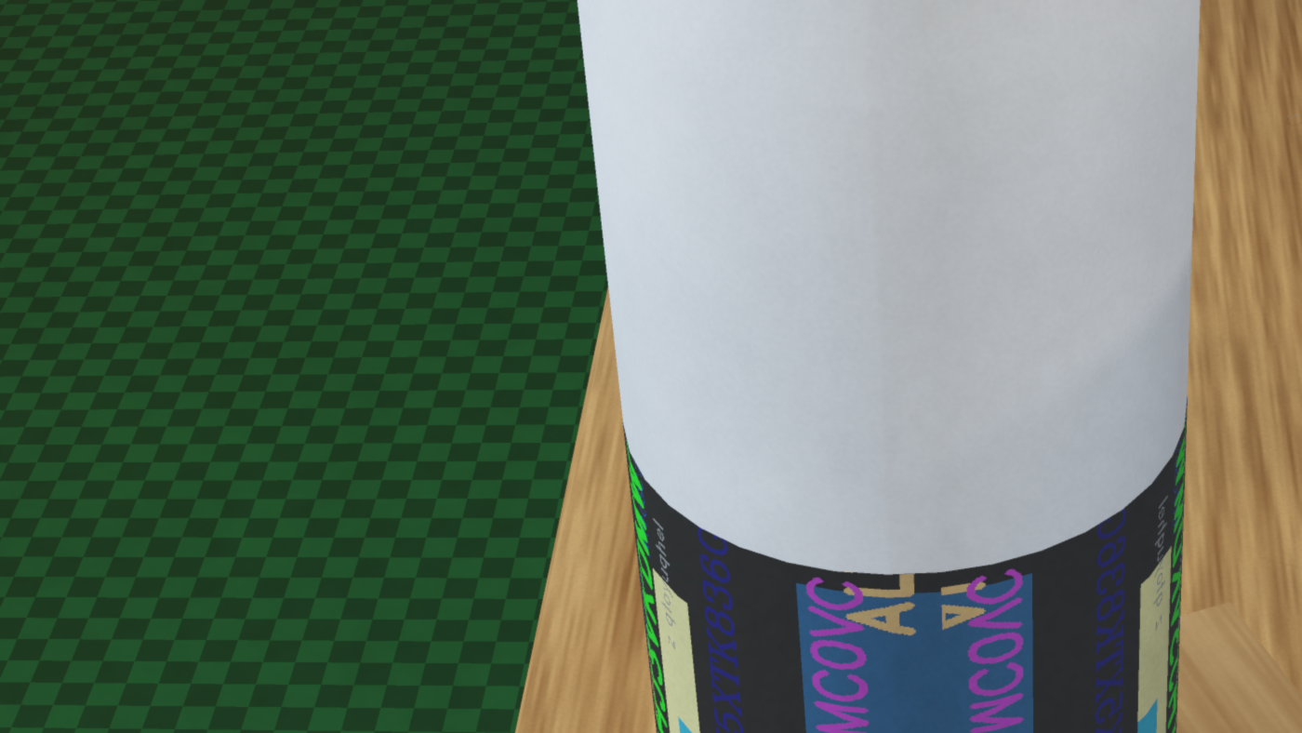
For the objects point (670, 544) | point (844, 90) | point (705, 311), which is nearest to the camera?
point (844, 90)

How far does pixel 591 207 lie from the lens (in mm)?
2246

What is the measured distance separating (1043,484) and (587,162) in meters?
1.92

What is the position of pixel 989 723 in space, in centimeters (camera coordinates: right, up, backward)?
(5.1, -5.4, -42.5)

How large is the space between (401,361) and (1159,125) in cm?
172.6

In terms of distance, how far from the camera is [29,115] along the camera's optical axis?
2447 mm

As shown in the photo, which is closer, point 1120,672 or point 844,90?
point 844,90

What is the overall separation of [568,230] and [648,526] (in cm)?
179.1

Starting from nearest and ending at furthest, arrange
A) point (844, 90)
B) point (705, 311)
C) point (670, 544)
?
point (844, 90) → point (705, 311) → point (670, 544)

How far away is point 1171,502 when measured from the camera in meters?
0.43

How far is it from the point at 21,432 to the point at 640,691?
4.932 ft

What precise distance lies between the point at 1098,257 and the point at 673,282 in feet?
0.19

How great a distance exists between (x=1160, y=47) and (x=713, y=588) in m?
0.11

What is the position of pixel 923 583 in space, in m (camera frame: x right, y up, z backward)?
(0.039, -0.031, -0.408)

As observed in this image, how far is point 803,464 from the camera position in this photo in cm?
40.0

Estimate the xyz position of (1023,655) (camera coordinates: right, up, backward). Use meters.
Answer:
(0.055, -0.043, -0.419)

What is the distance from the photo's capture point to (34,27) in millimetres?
2584

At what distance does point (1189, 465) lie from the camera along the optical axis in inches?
26.54

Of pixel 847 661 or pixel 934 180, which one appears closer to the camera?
pixel 934 180

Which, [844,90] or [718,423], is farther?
[718,423]

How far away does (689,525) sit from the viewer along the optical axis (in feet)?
1.38

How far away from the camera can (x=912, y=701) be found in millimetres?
421

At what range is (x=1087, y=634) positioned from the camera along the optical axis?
423 millimetres
